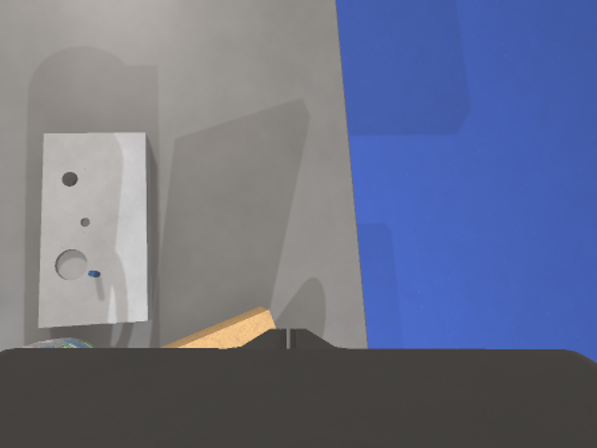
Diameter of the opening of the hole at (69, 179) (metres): 0.017 m
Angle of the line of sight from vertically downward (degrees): 13 deg
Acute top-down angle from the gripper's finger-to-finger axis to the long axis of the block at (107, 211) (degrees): 86 deg
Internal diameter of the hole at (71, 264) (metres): 0.033 m
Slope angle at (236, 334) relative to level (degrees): 1 deg
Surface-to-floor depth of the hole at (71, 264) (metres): 0.008 m
